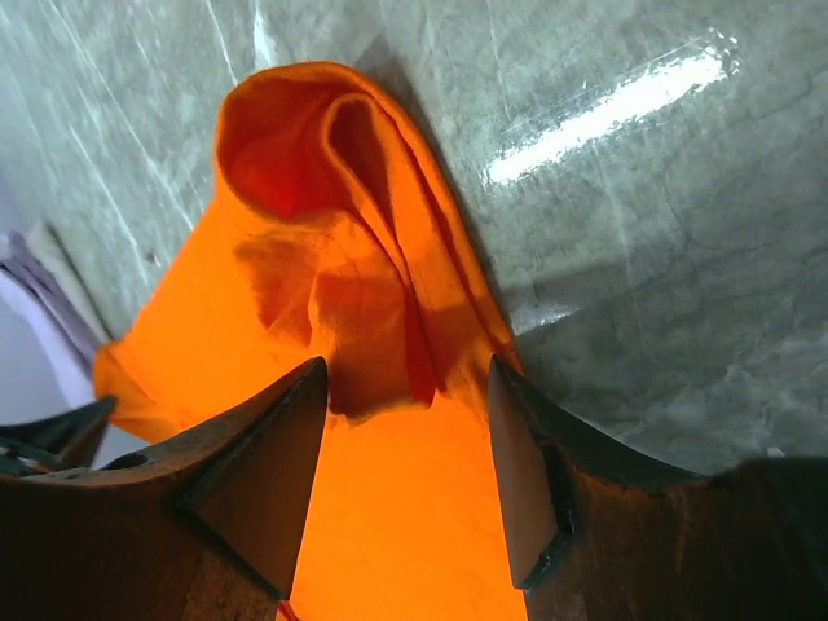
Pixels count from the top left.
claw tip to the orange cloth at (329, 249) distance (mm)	48
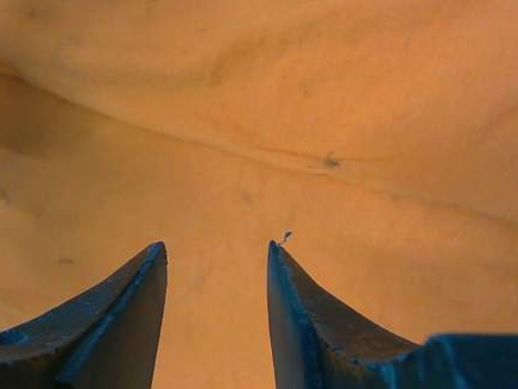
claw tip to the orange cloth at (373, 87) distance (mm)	115
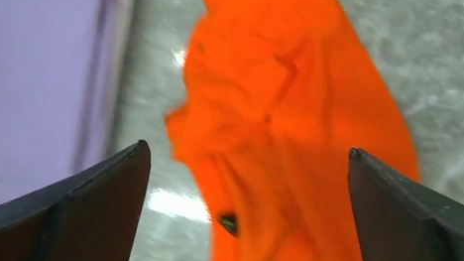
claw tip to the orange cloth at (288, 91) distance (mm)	138
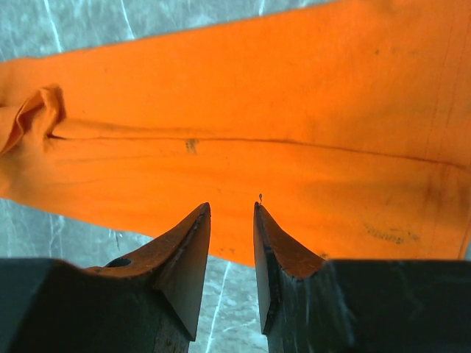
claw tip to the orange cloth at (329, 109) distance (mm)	92
